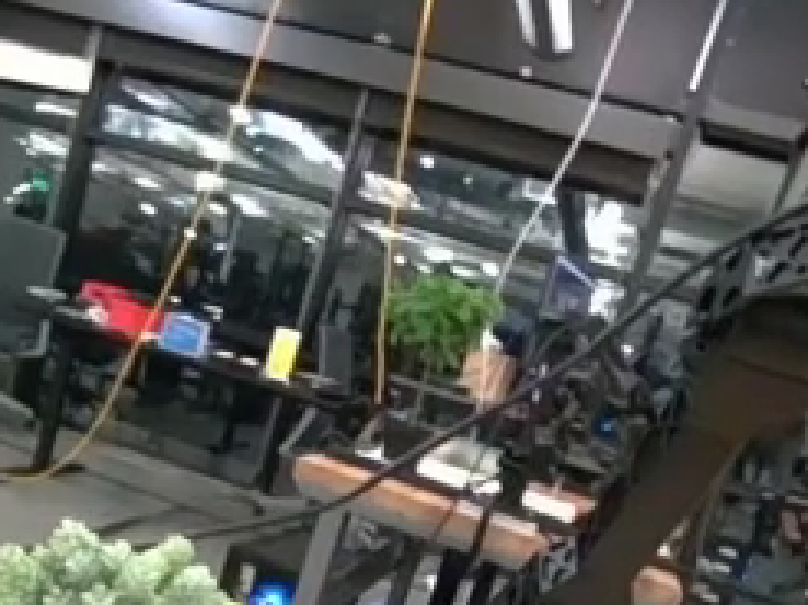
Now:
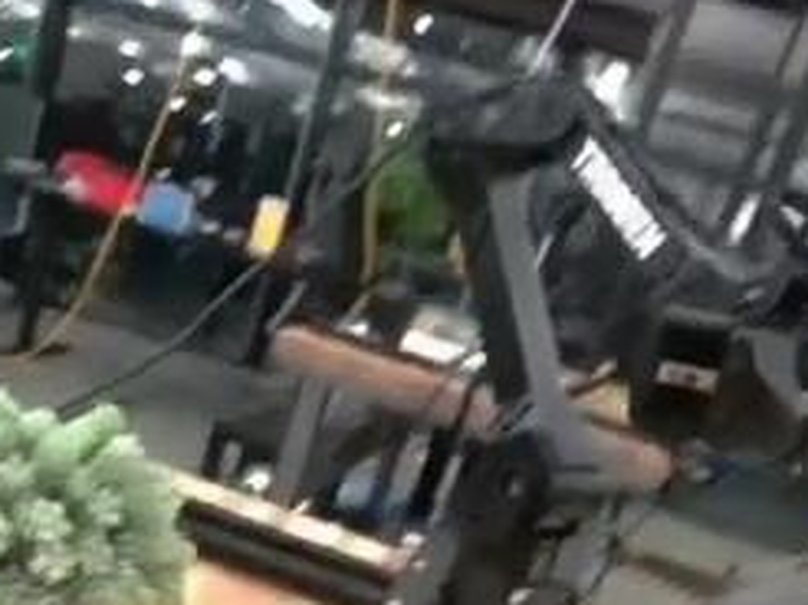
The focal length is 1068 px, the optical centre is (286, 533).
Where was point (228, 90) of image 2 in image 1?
[240, 222]
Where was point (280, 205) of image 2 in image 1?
[294, 334]
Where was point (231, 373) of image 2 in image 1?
[243, 495]
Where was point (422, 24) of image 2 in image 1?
[424, 165]
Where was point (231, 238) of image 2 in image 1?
[246, 365]
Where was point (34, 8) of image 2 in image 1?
[57, 146]
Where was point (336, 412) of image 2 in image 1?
[353, 535]
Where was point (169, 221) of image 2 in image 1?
[186, 348]
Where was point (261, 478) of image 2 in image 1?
[276, 599]
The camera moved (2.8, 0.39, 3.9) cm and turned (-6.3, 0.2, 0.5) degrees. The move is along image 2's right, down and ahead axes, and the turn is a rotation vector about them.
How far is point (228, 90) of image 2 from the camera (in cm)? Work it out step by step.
In image 1: (240, 222)
Lens distortion: small
Without the rotation = (240, 222) rotated by (6.3, -0.2, -0.5) degrees = (231, 90)
Shift in x = 231 - 228 = 3 px, too small to triangulate
Depth by eye ≈ 436.0 cm
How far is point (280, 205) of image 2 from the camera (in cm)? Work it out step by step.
In image 1: (294, 334)
Lens distortion: small
Without the rotation = (294, 334) rotated by (6.3, -0.2, -0.5) degrees = (288, 209)
Shift in x = 288 - 280 = 8 px, too small to triangulate
Depth by eye ≈ 422.7 cm
